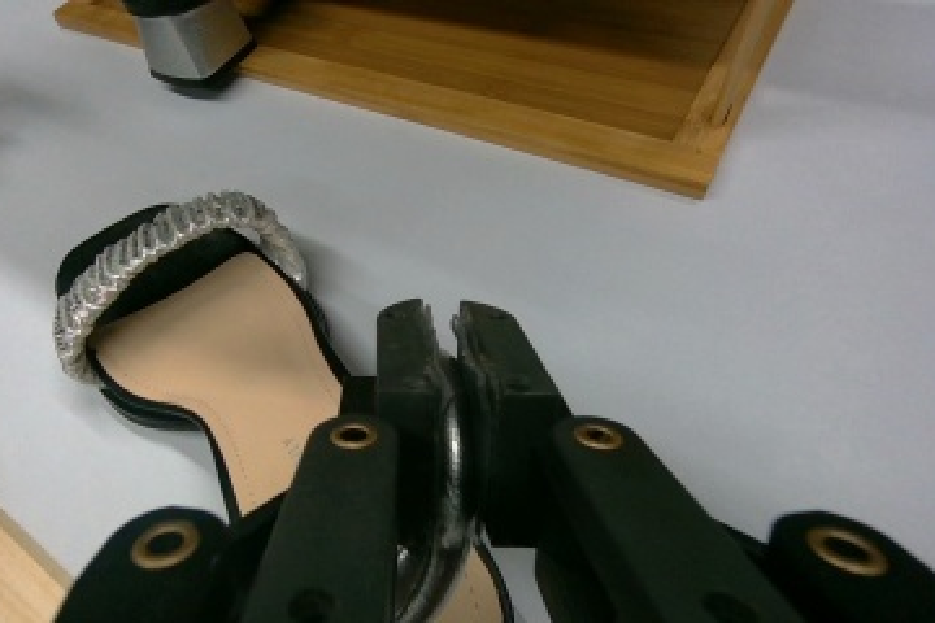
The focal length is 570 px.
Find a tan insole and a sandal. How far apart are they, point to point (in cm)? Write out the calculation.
Tan insole: at (214, 354), depth ≈ 20.5 cm
Sandal: at (190, 328), depth ≈ 21.5 cm
Offset in the image plane ≈ 1.5 cm
Depth offset = 21.5 − 20.5 = 1.0 cm
Total distance = √(offset in the image plane² + depth offset²) = √(1.5² + 1.0²) = 1.8 cm
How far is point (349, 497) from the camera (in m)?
0.063
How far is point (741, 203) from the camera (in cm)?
23.1
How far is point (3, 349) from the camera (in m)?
0.254
